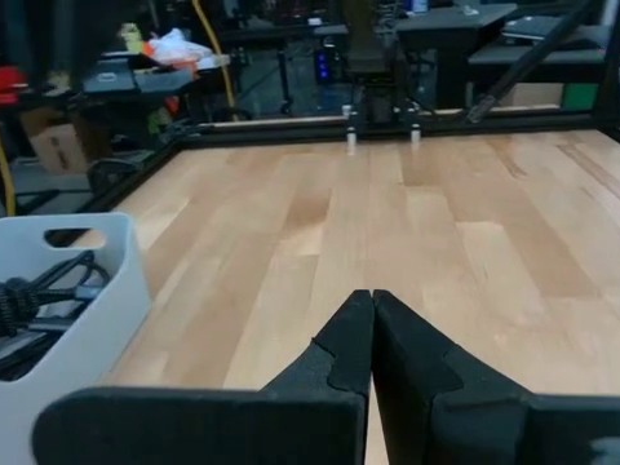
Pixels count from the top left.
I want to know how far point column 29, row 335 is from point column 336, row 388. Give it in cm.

around 33.0 cm

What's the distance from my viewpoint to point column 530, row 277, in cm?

around 36.6 cm

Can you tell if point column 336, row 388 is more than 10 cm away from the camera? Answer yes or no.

no

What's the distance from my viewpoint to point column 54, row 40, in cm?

around 30.3 cm

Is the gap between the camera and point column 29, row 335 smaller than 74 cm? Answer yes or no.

yes

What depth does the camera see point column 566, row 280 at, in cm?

around 35.5 cm

